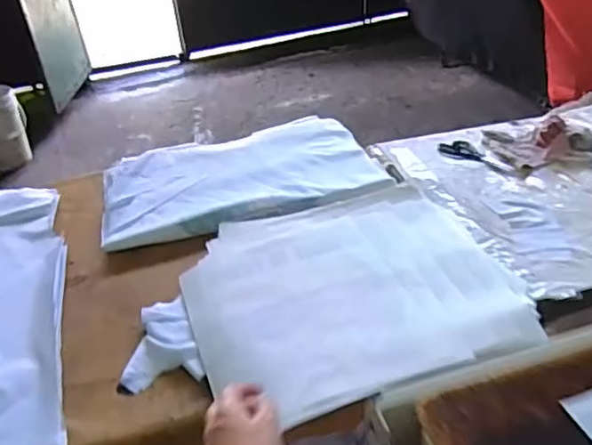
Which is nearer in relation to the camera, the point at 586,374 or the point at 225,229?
the point at 586,374

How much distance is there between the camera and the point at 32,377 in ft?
2.814

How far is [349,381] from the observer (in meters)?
0.770

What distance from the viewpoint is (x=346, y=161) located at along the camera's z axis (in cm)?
126.8

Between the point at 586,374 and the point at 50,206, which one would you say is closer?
the point at 586,374

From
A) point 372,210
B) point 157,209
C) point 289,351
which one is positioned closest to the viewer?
point 289,351

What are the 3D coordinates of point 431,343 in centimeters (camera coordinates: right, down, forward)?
(17.6, 15.7, 79.2)

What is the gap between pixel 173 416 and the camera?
0.806m

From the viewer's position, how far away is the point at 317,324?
0.845m

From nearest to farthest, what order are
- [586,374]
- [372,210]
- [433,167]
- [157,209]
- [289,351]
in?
[586,374]
[289,351]
[372,210]
[157,209]
[433,167]

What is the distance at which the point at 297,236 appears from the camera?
101.5 centimetres

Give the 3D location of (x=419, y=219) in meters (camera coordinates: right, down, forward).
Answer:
(0.204, -0.005, 1.006)

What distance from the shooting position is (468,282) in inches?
34.02

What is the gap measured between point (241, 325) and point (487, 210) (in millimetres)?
593

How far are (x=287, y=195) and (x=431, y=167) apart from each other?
36.7 cm

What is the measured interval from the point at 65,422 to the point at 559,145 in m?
1.125

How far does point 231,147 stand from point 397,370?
0.733 m

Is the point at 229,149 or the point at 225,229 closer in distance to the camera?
the point at 225,229

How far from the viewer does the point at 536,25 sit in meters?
2.620

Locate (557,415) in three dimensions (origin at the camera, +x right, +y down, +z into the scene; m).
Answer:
(0.240, 0.177, 0.559)

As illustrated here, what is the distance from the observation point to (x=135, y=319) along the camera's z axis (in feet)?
3.178

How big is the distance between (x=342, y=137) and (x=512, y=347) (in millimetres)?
705

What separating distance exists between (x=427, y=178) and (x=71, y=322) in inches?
29.82
